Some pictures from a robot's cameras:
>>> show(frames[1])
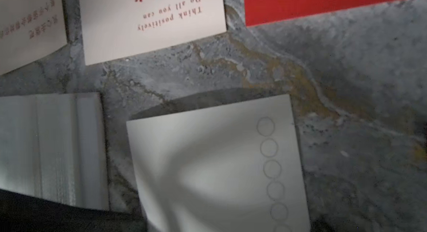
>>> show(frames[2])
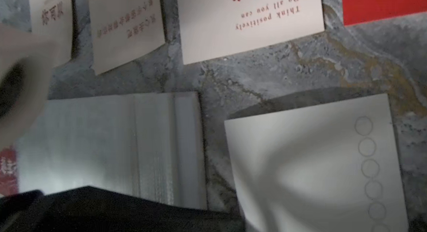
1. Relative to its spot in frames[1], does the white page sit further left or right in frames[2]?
right
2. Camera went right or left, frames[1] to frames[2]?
left
